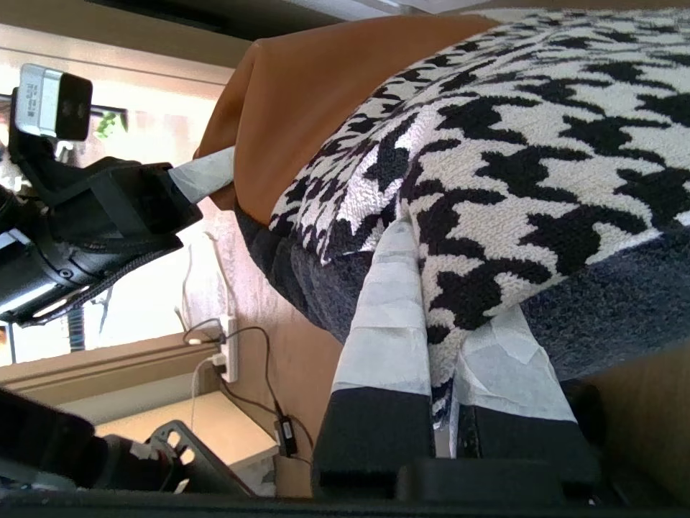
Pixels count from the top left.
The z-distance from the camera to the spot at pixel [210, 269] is 1771 millimeters.
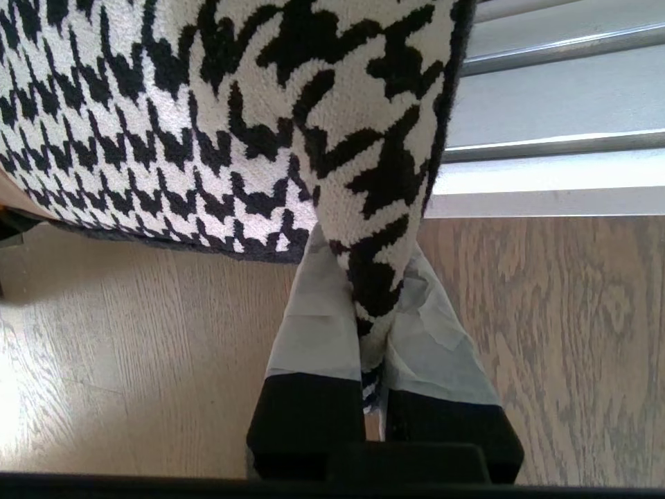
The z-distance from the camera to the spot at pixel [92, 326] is 580 millimeters.
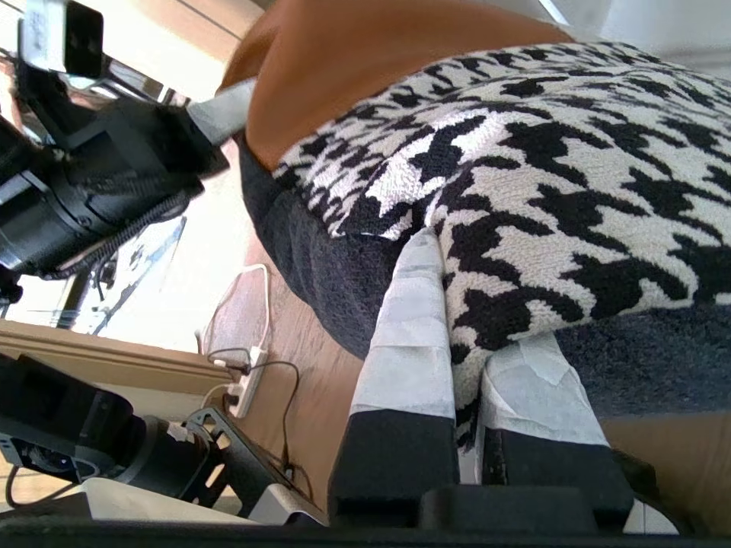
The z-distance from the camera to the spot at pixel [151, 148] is 303 millimeters.
